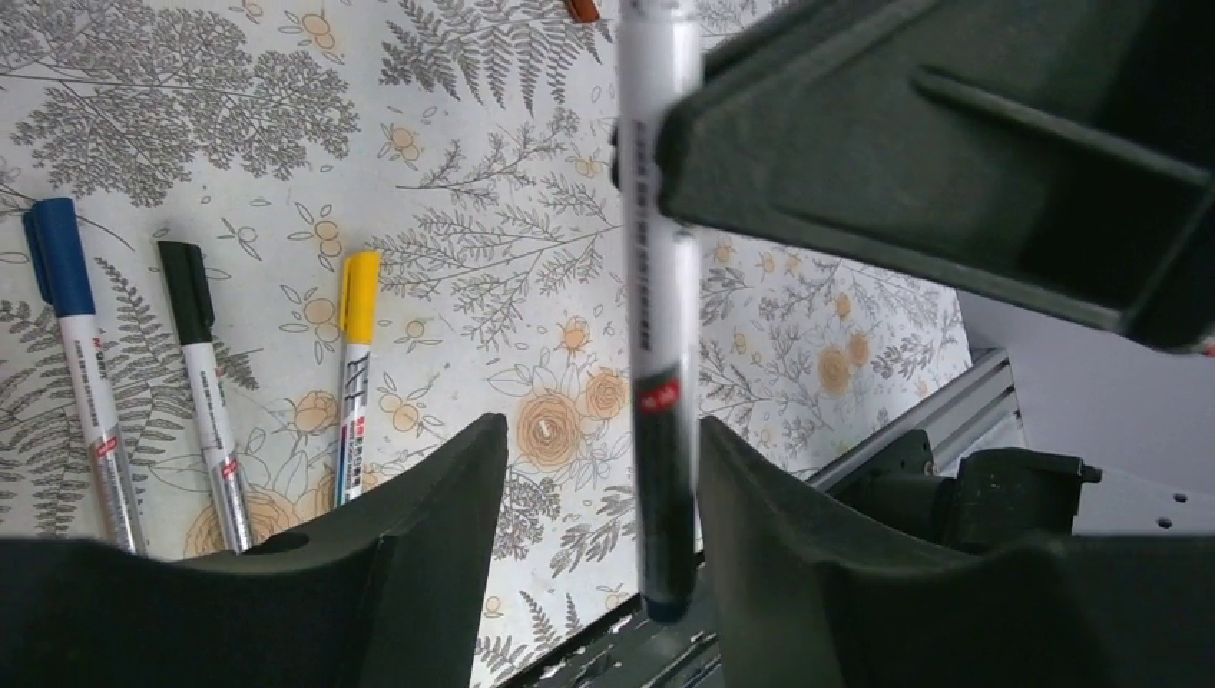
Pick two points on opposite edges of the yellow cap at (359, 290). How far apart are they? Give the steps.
Actual size ≈ 3.9 cm
Edges: (353, 341), (364, 253)
Apparent size = √((364 - 353)² + (341 - 253)²) = 89 px
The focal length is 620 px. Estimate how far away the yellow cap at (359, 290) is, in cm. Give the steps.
Depth = focal length · actual size / apparent size = 620 · 3.9 / 89 = 27.2 cm
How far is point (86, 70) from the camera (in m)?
0.229
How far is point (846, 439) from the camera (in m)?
0.484
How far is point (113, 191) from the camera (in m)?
0.230
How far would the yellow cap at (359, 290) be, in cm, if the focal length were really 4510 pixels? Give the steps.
Depth = focal length · actual size / apparent size = 4510 · 3.9 / 89 = 197.6 cm
